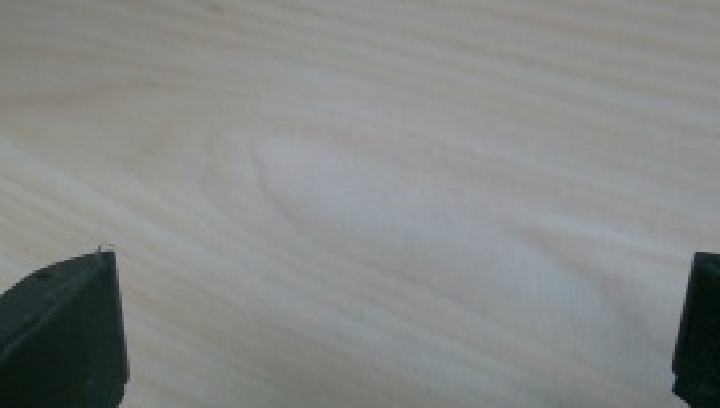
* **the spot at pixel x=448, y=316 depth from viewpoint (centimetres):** 12.5
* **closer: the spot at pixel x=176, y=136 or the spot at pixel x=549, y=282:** spot at pixel x=549, y=282
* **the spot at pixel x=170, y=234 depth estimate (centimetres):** 13.8
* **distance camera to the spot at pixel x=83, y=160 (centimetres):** 15.1
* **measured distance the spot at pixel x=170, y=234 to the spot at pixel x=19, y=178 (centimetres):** 4.7
